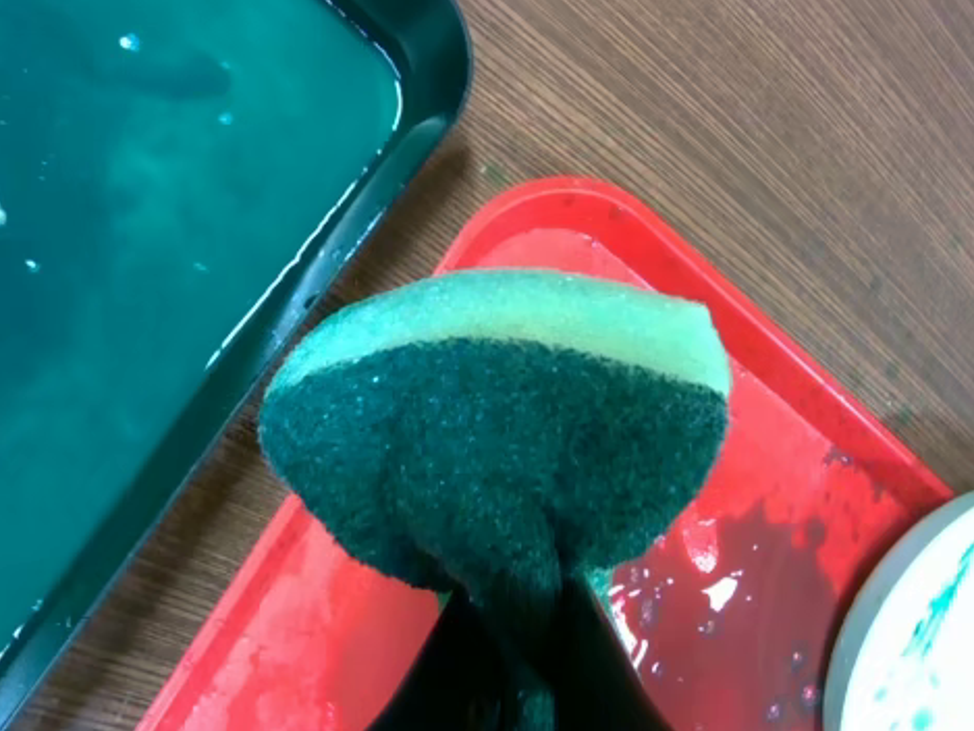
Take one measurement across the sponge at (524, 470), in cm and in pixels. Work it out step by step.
Physical size ≈ 4.7 cm
Opposite edges: (307, 339), (649, 545)
Size in the image = √((649 − 307)² + (545 − 339)²) = 399 px
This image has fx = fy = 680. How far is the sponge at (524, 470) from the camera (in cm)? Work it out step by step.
Distance = focal length × physical size ÷ size in the image = 680 × 4.7 ÷ 399 = 8.0 cm
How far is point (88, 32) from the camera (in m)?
0.169
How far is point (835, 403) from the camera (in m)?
0.273
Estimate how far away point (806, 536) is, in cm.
29.0
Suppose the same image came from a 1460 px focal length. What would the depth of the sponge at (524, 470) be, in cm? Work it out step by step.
Distance = focal length × physical size ÷ size in the image = 1460 × 4.7 ÷ 399 = 17.2 cm
